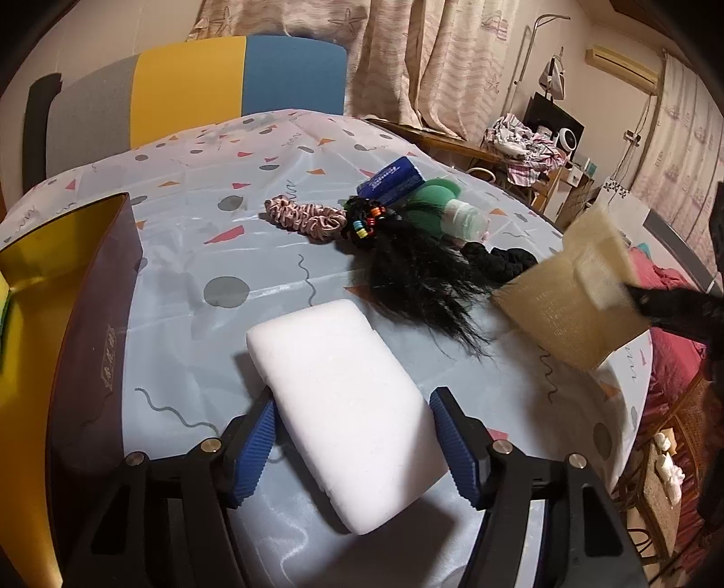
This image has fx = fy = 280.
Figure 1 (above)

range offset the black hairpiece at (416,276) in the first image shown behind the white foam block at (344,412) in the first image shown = 72 millimeters
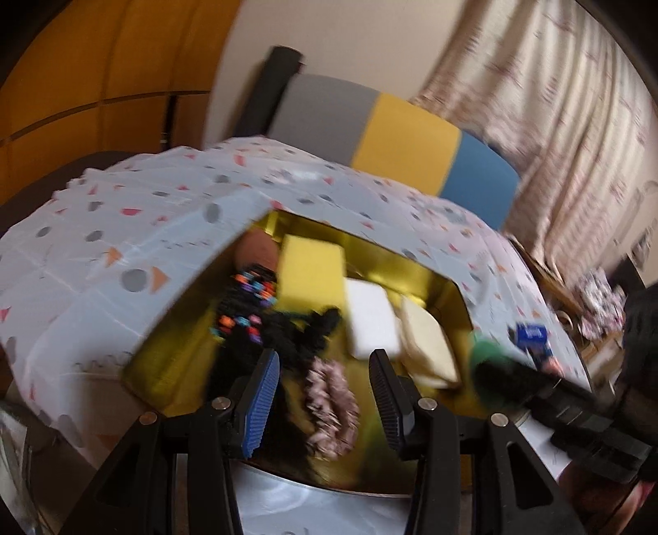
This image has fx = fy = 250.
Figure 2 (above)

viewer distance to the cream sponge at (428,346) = 231 millimeters
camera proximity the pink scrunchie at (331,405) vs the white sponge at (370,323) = the pink scrunchie
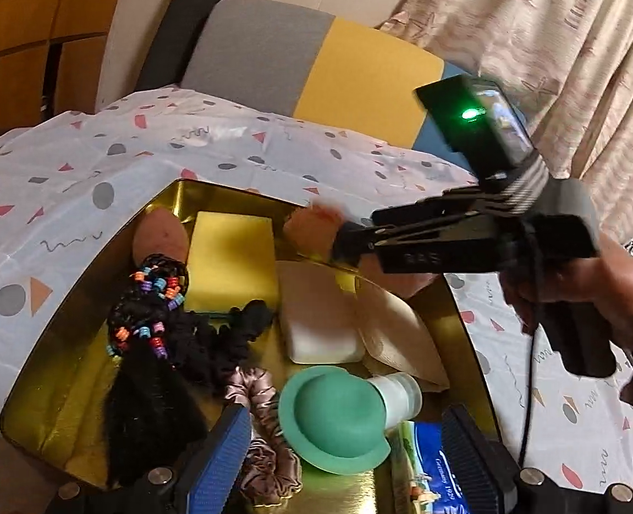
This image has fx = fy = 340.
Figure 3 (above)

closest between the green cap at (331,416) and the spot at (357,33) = the green cap at (331,416)
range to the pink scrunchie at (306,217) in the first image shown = 232 millimeters
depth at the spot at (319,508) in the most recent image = 147 millimeters
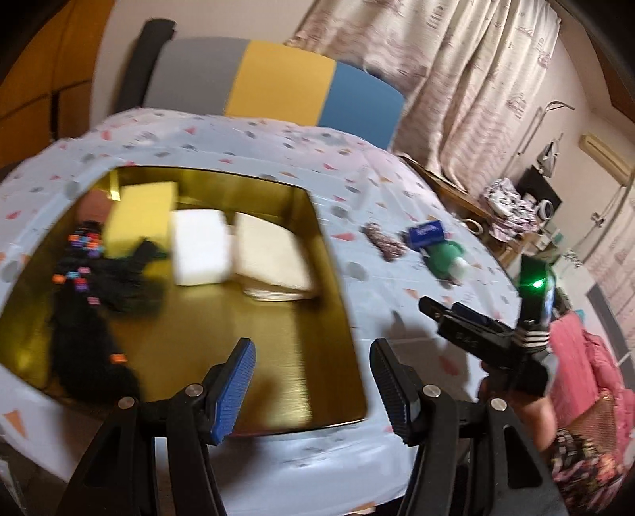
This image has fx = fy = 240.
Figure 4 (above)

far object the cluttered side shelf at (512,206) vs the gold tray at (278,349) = the cluttered side shelf
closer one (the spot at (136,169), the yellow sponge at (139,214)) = the yellow sponge at (139,214)
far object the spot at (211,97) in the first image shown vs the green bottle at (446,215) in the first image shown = the spot at (211,97) in the first image shown
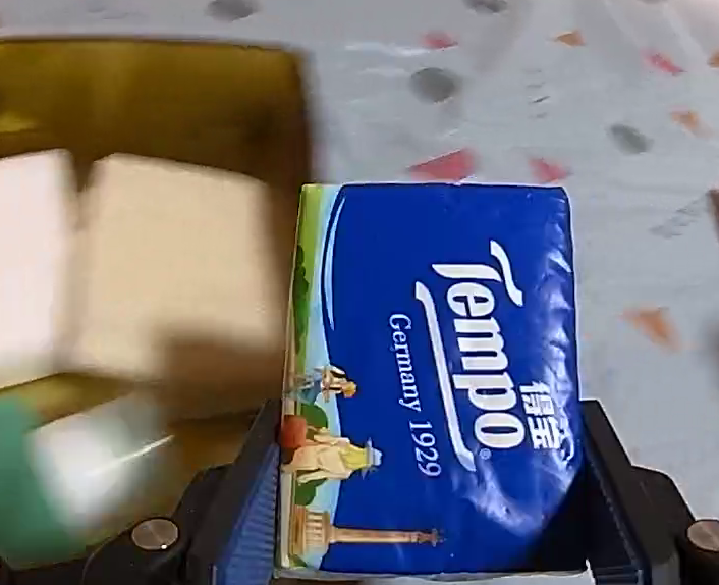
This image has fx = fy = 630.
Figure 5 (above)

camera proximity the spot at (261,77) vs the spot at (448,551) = the spot at (448,551)
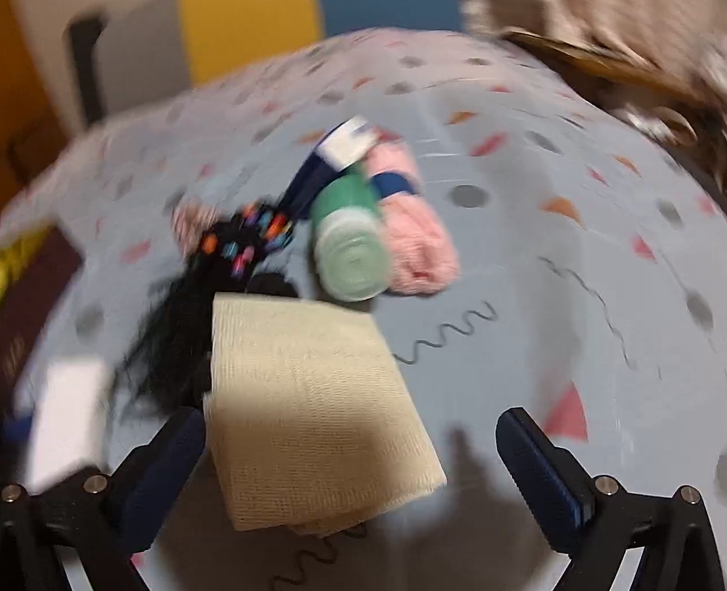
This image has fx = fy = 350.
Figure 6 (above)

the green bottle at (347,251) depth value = 160 millimeters
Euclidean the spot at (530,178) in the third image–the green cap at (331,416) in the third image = 163 millimeters
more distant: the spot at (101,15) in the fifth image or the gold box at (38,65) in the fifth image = the spot at (101,15) in the fifth image
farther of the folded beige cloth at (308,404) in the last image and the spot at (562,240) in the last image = the spot at (562,240) in the last image
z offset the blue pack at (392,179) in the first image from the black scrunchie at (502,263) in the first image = 54 millimeters
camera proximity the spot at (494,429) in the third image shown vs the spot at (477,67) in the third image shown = the spot at (494,429) in the third image shown
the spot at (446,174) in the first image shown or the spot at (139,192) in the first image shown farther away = the spot at (446,174) in the first image shown
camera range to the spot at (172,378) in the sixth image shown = 147 millimeters
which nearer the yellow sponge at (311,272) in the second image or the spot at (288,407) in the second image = the spot at (288,407) in the second image
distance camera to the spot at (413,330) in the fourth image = 267 millimeters
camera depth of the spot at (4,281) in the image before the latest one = 190 millimeters
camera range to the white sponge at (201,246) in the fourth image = 204 millimeters
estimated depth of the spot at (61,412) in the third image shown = 140 millimeters
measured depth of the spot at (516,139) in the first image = 1157 millimeters
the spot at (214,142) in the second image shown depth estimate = 1192 millimeters
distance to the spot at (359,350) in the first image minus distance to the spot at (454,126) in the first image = -953 millimeters
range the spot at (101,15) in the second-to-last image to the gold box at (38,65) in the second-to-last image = 121 millimeters
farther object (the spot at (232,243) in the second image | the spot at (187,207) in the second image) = the spot at (187,207) in the second image
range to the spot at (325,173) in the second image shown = 601 millimeters
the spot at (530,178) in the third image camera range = 139 millimeters
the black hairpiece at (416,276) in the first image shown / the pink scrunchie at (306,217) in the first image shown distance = 119 millimeters
